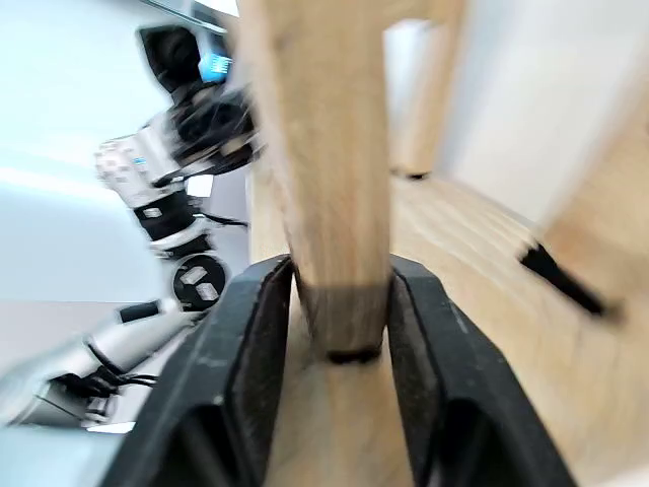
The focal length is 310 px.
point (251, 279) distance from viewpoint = 76 mm
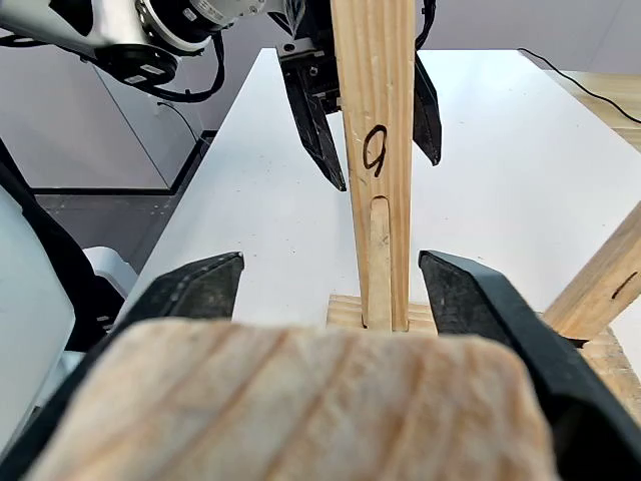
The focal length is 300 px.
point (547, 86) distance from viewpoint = 629 mm
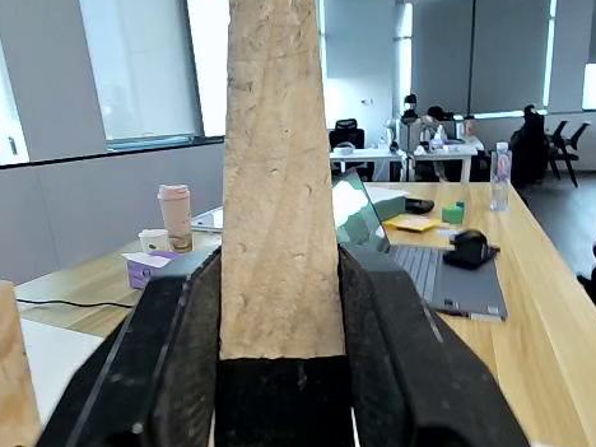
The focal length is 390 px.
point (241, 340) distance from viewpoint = 82 mm
